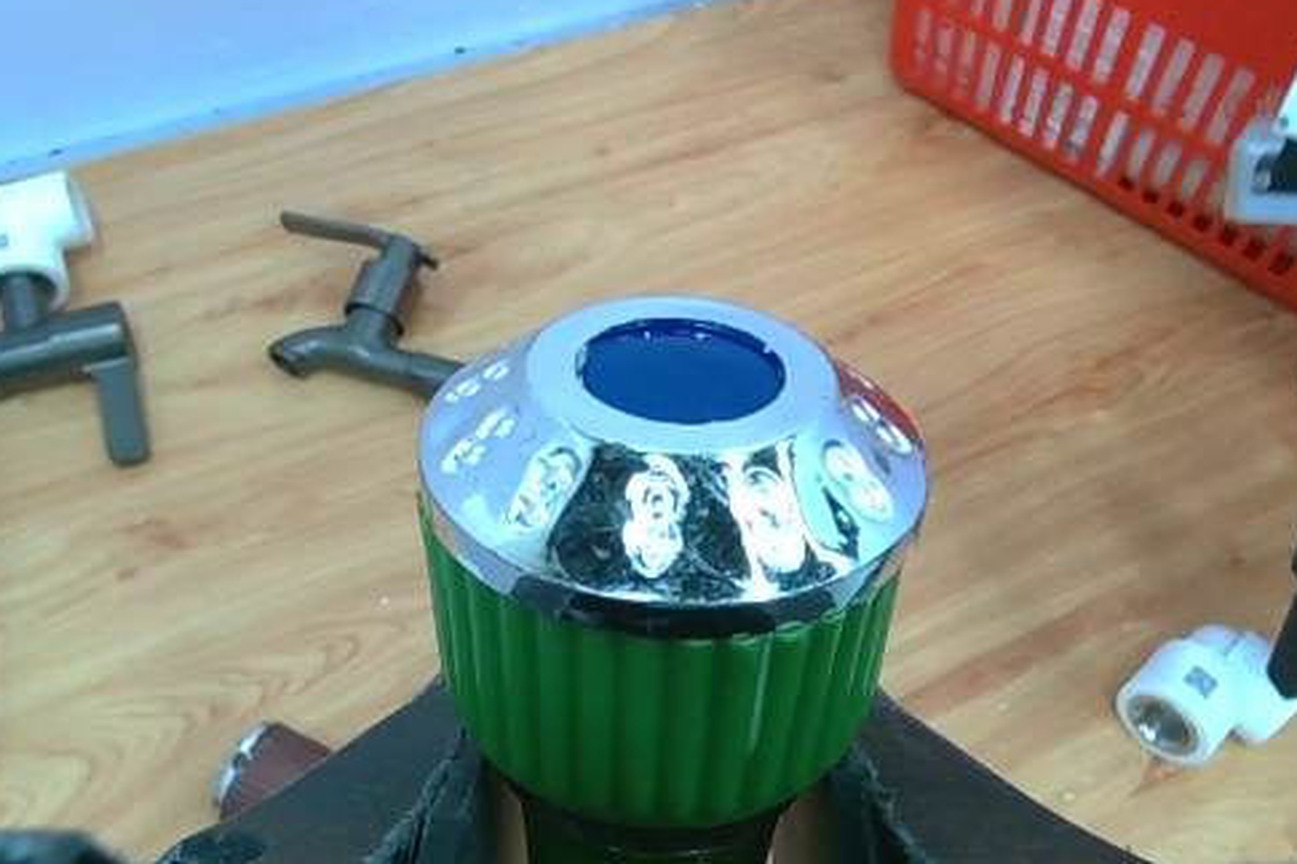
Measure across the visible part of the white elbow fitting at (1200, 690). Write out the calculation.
Physical size: about 3.8 cm
Edge pixels: (1171, 643), (1229, 737)
Size in pixels = sqrt((1229 - 1171)^2 + (737 - 643)^2) = 110 px
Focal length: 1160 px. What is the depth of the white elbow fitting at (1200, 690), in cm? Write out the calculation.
Depth = focal length * physical size / size in pixels = 1160 * 3.8 / 110 = 40.1 cm
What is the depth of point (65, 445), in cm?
48.7
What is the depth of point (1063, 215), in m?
0.61
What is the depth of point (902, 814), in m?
0.08
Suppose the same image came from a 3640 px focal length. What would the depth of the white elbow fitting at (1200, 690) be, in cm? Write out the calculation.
Depth = focal length * physical size / size in pixels = 3640 * 3.8 / 110 = 125.7 cm
